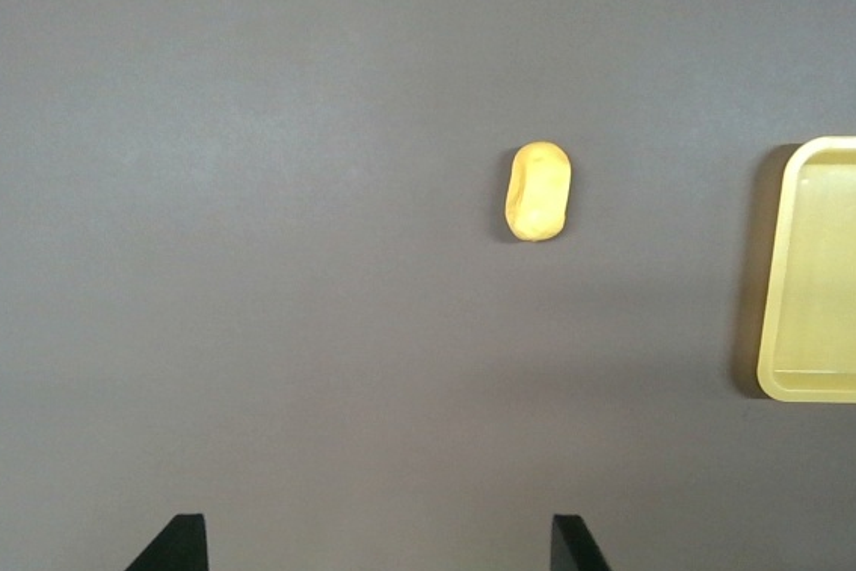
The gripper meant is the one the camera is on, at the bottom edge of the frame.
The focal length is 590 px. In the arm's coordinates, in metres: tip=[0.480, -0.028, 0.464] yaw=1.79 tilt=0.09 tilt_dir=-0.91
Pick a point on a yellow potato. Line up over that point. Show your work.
Yellow potato: at (538, 194)
Spot straight below the gripper: (441, 336)
Offset right in the picture ≈ 0.094 m
Offset up in the picture ≈ 0.141 m
Picture right, in the arm's axes = (cos(yaw), sin(yaw)) = (cos(1.79), sin(1.79)) = (-0.217, 0.976)
Picture up, in the arm's axes = (-sin(yaw), cos(yaw)) = (-0.976, -0.217)
Move = offset right * picture right + offset up * picture up = 0.094 * (-0.217, 0.976) + 0.141 * (-0.976, -0.217) = (-0.158, 0.061) m
Goal = tip + move = (0.480, -0.028) + (-0.158, 0.061) = (0.322, 0.033) m
Distance to move = sqrt((-0.158)^2 + 0.061^2) = 0.169 m
Lined up to begin with (within 0.02 m)? 0.169 >= 0.02, so no
